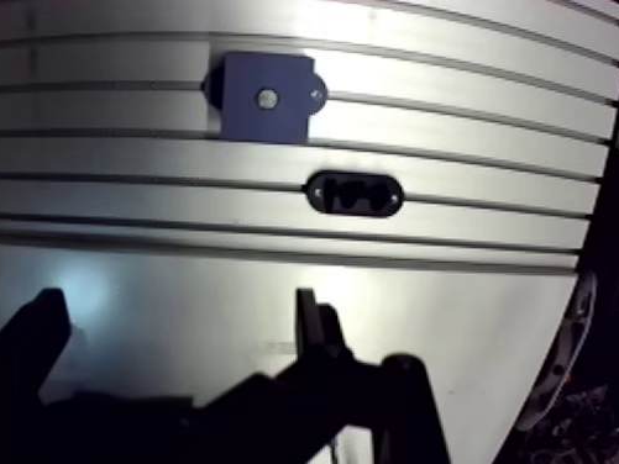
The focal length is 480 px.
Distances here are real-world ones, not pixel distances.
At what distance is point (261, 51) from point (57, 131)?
23.1 centimetres

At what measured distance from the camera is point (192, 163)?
47.1cm

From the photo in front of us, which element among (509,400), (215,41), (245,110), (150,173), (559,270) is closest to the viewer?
(245,110)

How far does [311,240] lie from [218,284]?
11.5 cm

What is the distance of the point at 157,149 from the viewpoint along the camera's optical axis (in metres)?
0.461

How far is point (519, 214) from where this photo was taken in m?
0.528

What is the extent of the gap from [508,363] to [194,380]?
42.9cm

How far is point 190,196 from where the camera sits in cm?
48.4

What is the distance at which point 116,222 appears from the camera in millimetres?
491

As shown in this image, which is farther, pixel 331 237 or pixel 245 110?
pixel 331 237

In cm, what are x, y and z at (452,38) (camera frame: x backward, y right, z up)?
(-44.1, 15.0, 19.7)

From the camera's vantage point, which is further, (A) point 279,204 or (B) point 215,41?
(A) point 279,204

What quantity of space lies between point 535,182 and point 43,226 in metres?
0.574

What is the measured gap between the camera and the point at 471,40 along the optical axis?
44.3 cm

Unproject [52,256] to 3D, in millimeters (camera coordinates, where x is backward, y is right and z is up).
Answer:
(-480, -290, -26)

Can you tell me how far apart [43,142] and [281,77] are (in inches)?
10.58

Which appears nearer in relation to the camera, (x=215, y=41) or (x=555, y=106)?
(x=215, y=41)

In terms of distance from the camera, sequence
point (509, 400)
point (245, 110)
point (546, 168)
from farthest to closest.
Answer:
point (509, 400)
point (546, 168)
point (245, 110)

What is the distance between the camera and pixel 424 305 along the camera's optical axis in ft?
1.812

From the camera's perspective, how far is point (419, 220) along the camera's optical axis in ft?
1.706

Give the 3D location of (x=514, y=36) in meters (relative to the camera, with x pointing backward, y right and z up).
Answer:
(-0.443, 0.224, 0.209)

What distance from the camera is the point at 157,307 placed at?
521 mm

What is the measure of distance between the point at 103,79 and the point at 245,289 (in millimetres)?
274
